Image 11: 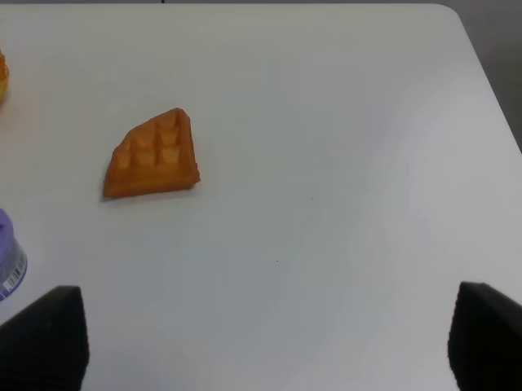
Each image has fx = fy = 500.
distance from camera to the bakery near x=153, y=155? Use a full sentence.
The bakery near x=153, y=155 appears at a camera distance of 455 mm.
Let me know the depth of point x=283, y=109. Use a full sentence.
From where the picture was taken, point x=283, y=109 is about 538 mm away.
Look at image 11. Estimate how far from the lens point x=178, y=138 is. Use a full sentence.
The estimated depth of point x=178, y=138 from the camera is 468 mm.
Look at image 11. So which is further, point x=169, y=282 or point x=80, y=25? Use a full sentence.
Of point x=169, y=282 and point x=80, y=25, the one farther from the camera is point x=80, y=25.
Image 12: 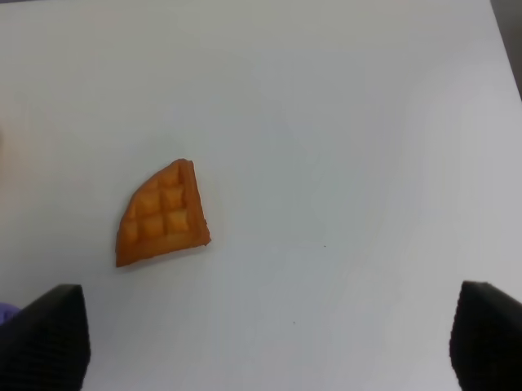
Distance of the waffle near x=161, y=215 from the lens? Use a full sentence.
The picture puts the waffle near x=161, y=215 at a depth of 446 mm.
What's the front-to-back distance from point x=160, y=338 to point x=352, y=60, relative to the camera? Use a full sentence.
The difference in camera distance, point x=352, y=60 minus point x=160, y=338, is 96 mm.
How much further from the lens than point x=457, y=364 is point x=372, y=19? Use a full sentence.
Seen from the camera, point x=372, y=19 lies further off than point x=457, y=364 by about 431 mm.
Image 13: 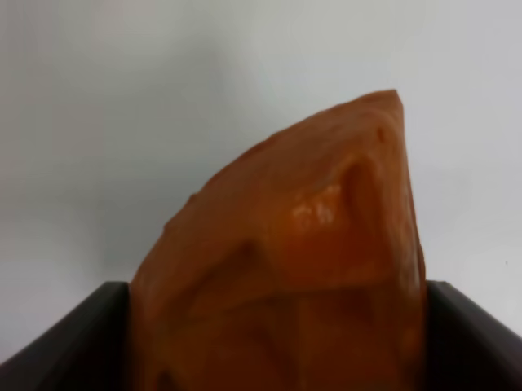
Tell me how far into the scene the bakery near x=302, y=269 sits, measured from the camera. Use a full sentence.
Along the camera's viewing axis, the bakery near x=302, y=269 is 90 mm out.
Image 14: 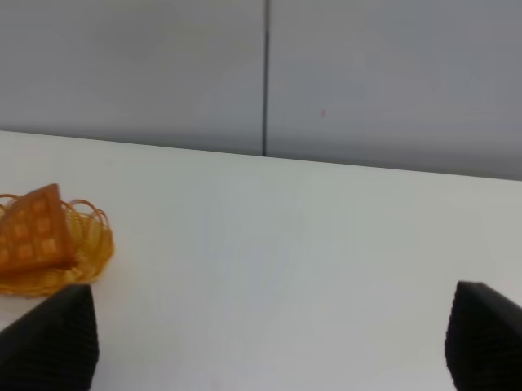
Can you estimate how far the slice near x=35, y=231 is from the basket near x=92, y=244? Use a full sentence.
The distance of the basket near x=92, y=244 from the slice near x=35, y=231 is about 58 mm.
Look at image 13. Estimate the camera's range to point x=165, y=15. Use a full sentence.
The distance from the camera to point x=165, y=15 is 190 mm.
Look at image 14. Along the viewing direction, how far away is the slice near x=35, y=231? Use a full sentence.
The range from the camera to the slice near x=35, y=231 is 499 mm.
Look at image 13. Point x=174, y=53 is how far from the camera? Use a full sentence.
The camera sees point x=174, y=53 at a depth of 192 mm.
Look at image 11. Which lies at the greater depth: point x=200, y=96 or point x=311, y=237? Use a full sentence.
Of point x=200, y=96 and point x=311, y=237, the more distant from the viewpoint is point x=200, y=96.
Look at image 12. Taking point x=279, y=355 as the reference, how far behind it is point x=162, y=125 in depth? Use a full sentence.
The depth of point x=162, y=125 exceeds that of point x=279, y=355 by 79 mm.
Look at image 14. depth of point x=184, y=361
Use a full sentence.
Point x=184, y=361 is at a depth of 486 mm.
